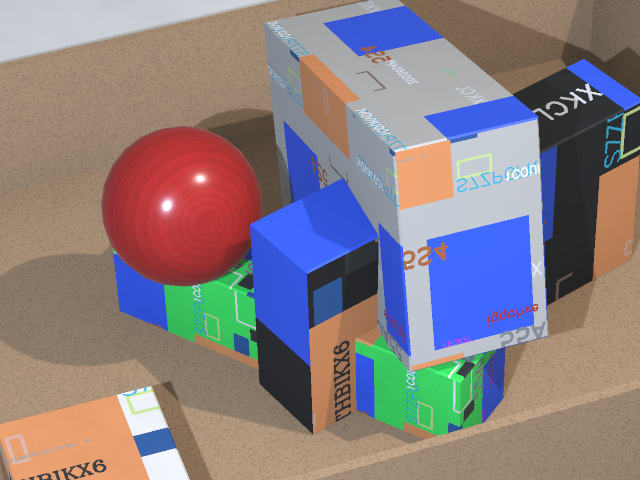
camera-nearest of pixel (466, 39) and pixel (321, 465): Pixel (321, 465)
pixel (478, 419) depth value: 98.1 cm
the box at (417, 173) distance to camera: 90.6 cm
pixel (203, 412) depth from viewpoint: 99.8 cm
pixel (246, 116) range from camera: 113.7 cm
pixel (587, 110) camera range: 100.0 cm
pixel (363, 170) camera distance: 94.1 cm
